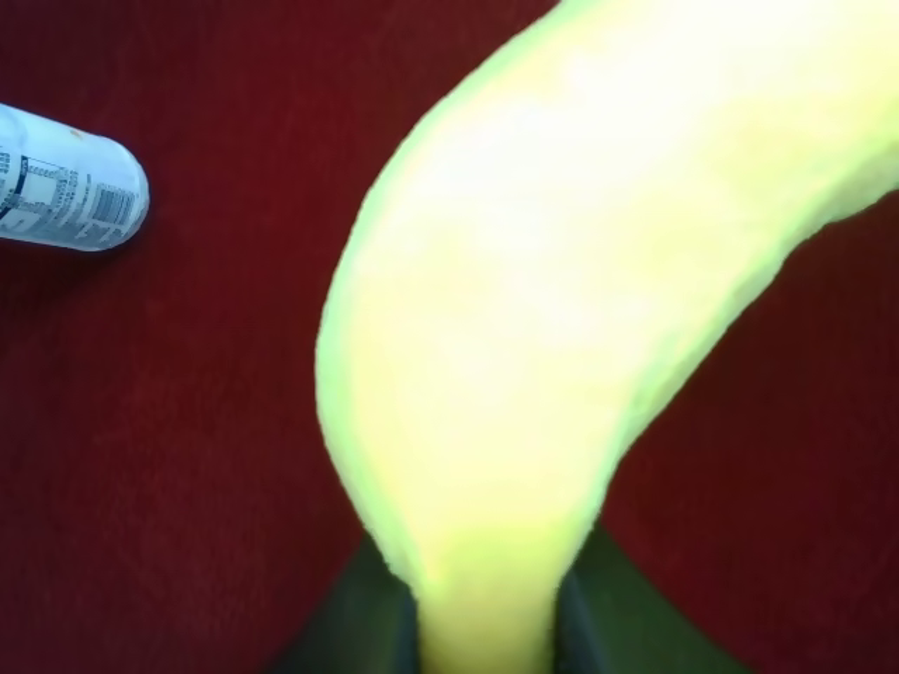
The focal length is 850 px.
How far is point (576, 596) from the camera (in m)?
0.095
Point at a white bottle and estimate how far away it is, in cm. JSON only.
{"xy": [73, 188], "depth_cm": 32.4}
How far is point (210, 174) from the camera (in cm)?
36.6
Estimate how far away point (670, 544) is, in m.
0.325
